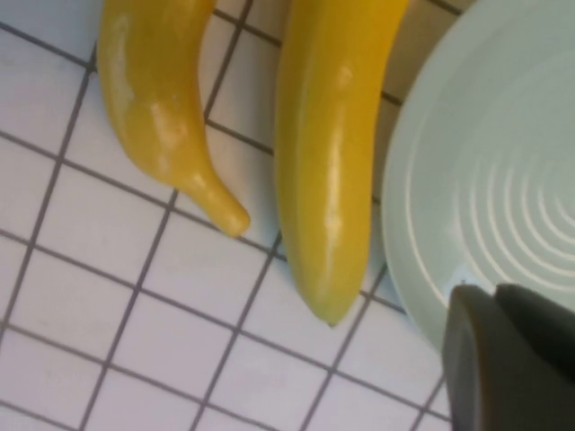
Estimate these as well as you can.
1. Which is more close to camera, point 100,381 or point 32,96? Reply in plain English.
Weighing point 100,381 against point 32,96 for camera distance, the nearer is point 32,96.
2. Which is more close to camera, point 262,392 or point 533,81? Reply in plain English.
Weighing point 262,392 against point 533,81 for camera distance, the nearer is point 533,81.
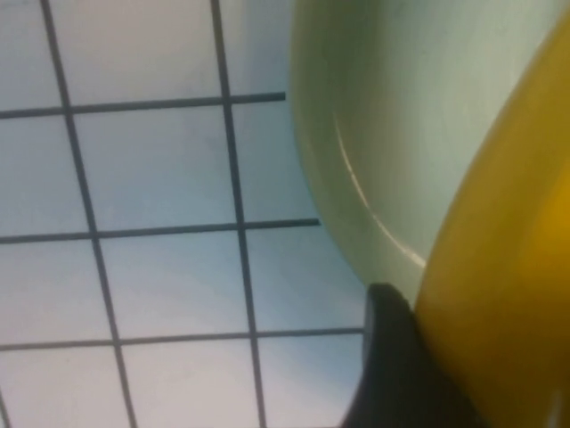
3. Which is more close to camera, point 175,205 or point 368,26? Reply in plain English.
Weighing point 175,205 against point 368,26 for camera distance, the nearer is point 368,26.
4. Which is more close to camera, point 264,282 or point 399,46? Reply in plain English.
Weighing point 264,282 against point 399,46 for camera distance, the nearer is point 399,46.
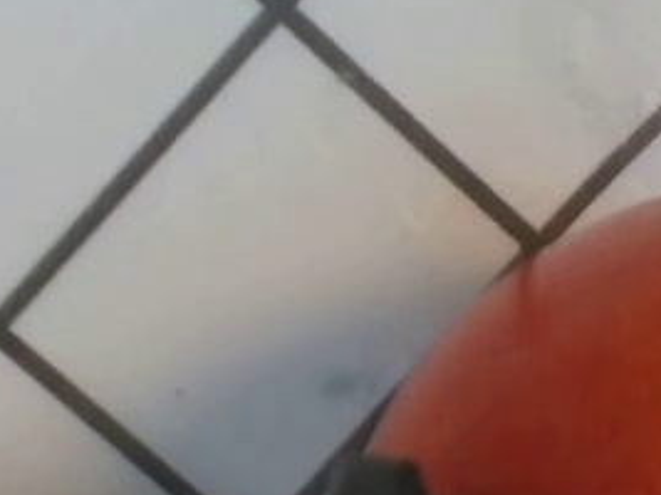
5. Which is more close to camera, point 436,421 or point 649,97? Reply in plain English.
Weighing point 436,421 against point 649,97 for camera distance, the nearer is point 436,421.
